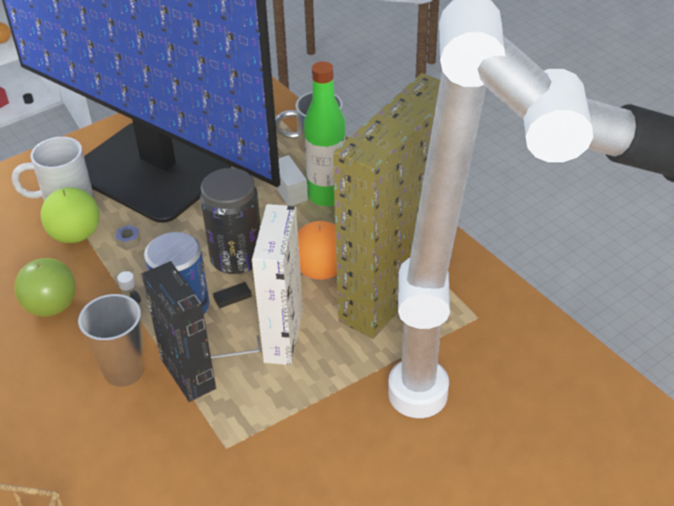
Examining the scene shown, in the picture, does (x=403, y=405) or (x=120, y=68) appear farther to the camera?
(x=120, y=68)

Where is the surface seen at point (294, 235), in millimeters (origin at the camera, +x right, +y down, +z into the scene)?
(-53, -22, 1240)

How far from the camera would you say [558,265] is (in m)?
2.441

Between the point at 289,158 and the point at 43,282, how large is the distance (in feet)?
1.399

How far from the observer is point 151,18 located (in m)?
1.344

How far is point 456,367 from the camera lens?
1.293 m

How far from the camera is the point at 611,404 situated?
4.086ft

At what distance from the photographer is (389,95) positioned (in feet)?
9.718

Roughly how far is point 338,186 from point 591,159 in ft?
5.604

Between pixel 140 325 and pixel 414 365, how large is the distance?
0.342 m

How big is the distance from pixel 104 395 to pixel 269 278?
0.278m

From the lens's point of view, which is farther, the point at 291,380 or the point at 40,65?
the point at 40,65

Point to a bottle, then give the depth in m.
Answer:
(323, 135), 1.425 m

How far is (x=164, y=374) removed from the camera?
4.250 feet

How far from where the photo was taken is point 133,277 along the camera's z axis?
55.23 inches

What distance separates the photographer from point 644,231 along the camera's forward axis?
99.23 inches

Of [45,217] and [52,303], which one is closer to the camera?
[52,303]

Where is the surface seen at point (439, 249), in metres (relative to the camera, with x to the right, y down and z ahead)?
(0.108, -0.004, 1.049)
